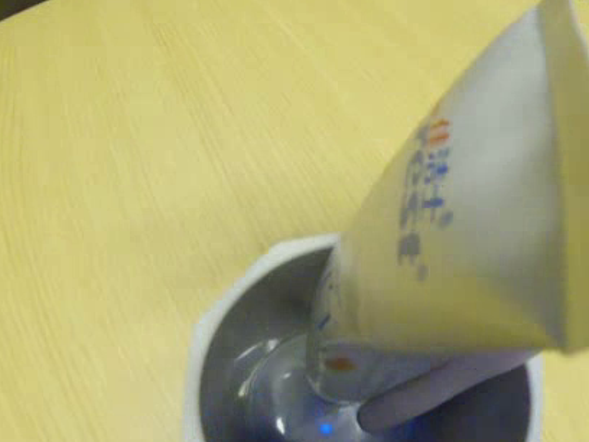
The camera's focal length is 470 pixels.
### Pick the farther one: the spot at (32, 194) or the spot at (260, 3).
spot at (260, 3)

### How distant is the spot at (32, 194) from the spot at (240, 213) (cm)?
14.5

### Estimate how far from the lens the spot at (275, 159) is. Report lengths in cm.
27.3

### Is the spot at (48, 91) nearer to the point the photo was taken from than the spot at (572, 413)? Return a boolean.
False

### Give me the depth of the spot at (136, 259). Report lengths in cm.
24.1

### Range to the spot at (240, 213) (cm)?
25.4

